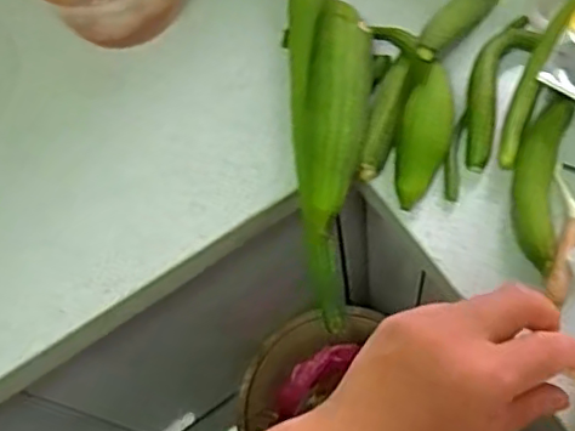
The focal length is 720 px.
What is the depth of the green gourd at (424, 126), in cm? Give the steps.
Edge pixels: (439, 62), (409, 210)
True span ≈ 14.0 cm
Span in pixels = √((439 − 409)² + (210 − 62)²) = 151 px
Distance = focal length × true span / span in pixels = 720 × 14.0 / 151 = 66.8 cm
